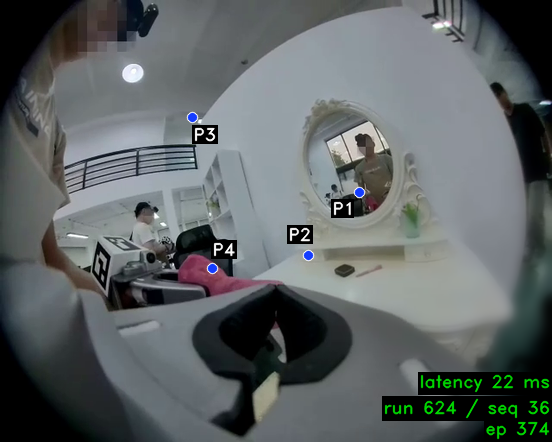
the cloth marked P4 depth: 16.6 centimeters
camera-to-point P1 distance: 62.7 centimeters
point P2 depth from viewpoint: 75.2 centimeters
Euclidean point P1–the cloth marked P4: 74.0 centimeters
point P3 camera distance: 316.9 centimeters
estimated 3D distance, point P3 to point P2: 523.3 centimeters
